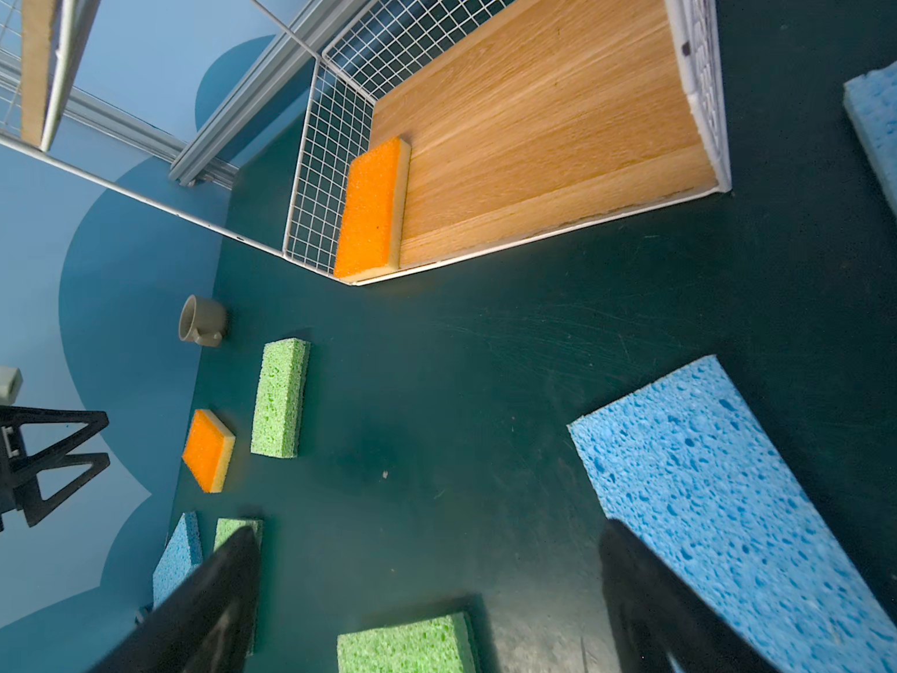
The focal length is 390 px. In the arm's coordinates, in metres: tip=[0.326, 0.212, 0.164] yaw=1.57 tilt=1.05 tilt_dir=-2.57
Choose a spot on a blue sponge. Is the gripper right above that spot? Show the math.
Blue sponge: at (690, 475)
Where the gripper would land: (610, 508)
Error right in the picture ~ 0.035 m
Error up in the picture ~ 0.014 m
Picture right, in the arm's axes = (cos(yaw), sin(yaw)) = (cos(1.57), sin(1.57)) = (0.001, 1.000)
Picture up, in the arm's axes = (-sin(yaw), cos(yaw)) = (-1.000, 0.001)
Move = error right * picture right + error up * picture up = 0.035 * (0.001, 1.000) + 0.014 * (-1.000, 0.001) = (-0.014, 0.035) m
Target = tip + move = (0.326, 0.212) + (-0.014, 0.035) = (0.312, 0.247) m
Distance to move = sqrt((-0.014)**2 + 0.035**2) = 0.038 m
Lined up (within 0.02 m)? 0.038 >= 0.02, so no
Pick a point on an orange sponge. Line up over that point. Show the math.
Orange sponge: at (368, 253)
Where the gripper would land: (610, 508)
Error right in the picture ~ -0.164 m
Error up in the picture ~ 0.185 m
Picture right, in the arm's axes = (cos(yaw), sin(yaw)) = (cos(1.57), sin(1.57)) = (0.001, 1.000)
Picture up, in the arm's axes = (-sin(yaw), cos(yaw)) = (-1.000, 0.001)
Move = error right * picture right + error up * picture up = -0.164 * (0.001, 1.000) + 0.185 * (-1.000, 0.001) = (-0.185, -0.164) m
Target = tip + move = (0.326, 0.212) + (-0.185, -0.164) = (0.141, 0.048) m
Distance to move = sqrt((-0.185)**2 + (-0.164)**2) = 0.247 m
Lined up before the move (within 0.02 m)? 0.247 >= 0.02, so no
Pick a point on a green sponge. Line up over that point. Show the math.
Green sponge: at (275, 432)
Where the gripper would land: (610, 508)
Error right in the picture ~ -0.327 m
Error up in the picture ~ 0.056 m
Picture right, in the arm's axes = (cos(yaw), sin(yaw)) = (cos(1.57), sin(1.57)) = (0.001, 1.000)
Picture up, in the arm's axes = (-sin(yaw), cos(yaw)) = (-1.000, 0.001)
Move = error right * picture right + error up * picture up = -0.327 * (0.001, 1.000) + 0.056 * (-1.000, 0.001) = (-0.056, -0.327) m
Target = tip + move = (0.326, 0.212) + (-0.056, -0.327) = (0.270, -0.115) m
Distance to move = sqrt((-0.056)**2 + (-0.327)**2) = 0.332 m
Lined up before the move (within 0.02 m)? 0.332 >= 0.02, so no
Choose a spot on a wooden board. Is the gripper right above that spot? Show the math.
Wooden board: at (546, 124)
Where the gripper would land: (610, 508)
Error right in the picture ~ -0.004 m
Error up in the picture ~ 0.221 m
Picture right, in the arm's axes = (cos(yaw), sin(yaw)) = (cos(1.57), sin(1.57)) = (0.001, 1.000)
Picture up, in the arm's axes = (-sin(yaw), cos(yaw)) = (-1.000, 0.001)
Move = error right * picture right + error up * picture up = -0.004 * (0.001, 1.000) + 0.221 * (-1.000, 0.001) = (-0.221, -0.004) m
Target = tip + move = (0.326, 0.212) + (-0.221, -0.004) = (0.105, 0.208) m
Distance to move = sqrt((-0.221)**2 + (-0.004)**2) = 0.221 m
Lined up (within 0.02 m)? 0.221 >= 0.02, so no
